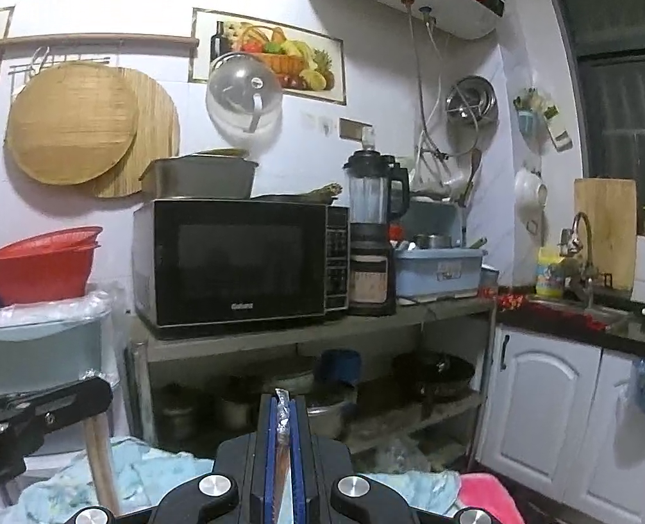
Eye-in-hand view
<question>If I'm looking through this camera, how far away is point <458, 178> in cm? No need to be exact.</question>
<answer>141</answer>
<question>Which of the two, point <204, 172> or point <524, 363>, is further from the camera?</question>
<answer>point <524, 363></answer>
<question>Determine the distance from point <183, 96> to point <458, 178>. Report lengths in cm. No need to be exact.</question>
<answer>100</answer>
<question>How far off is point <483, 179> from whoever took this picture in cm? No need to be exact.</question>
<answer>166</answer>
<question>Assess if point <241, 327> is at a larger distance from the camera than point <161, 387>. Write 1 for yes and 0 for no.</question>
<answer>0</answer>
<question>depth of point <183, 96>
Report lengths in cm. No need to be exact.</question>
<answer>108</answer>
